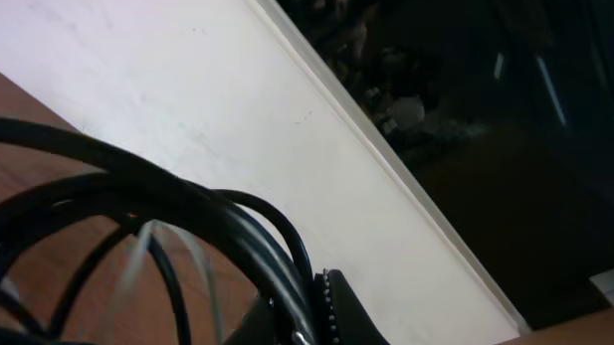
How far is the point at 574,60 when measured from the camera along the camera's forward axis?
1.816 feet

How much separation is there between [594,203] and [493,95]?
416mm

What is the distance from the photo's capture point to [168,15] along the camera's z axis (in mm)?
439

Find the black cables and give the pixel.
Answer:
(237,234)

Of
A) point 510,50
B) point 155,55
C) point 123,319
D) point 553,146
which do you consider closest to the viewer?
point 123,319

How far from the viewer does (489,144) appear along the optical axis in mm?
653

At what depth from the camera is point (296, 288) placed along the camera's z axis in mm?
79

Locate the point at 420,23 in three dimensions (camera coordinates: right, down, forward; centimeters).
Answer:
(18.3, -24.1, 52.0)

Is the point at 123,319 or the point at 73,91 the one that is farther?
the point at 73,91

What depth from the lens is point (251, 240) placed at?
79 mm

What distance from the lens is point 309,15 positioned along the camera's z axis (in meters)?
0.503

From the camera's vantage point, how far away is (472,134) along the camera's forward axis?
2.094 ft

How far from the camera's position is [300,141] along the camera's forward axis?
54.6cm

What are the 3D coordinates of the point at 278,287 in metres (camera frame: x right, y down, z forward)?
(-0.007, 0.027, 0.076)

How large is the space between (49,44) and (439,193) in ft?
2.436

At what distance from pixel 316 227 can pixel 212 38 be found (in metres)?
0.394

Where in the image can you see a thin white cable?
[137, 256]

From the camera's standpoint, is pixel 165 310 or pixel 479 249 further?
pixel 479 249

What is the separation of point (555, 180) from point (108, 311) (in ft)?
2.881
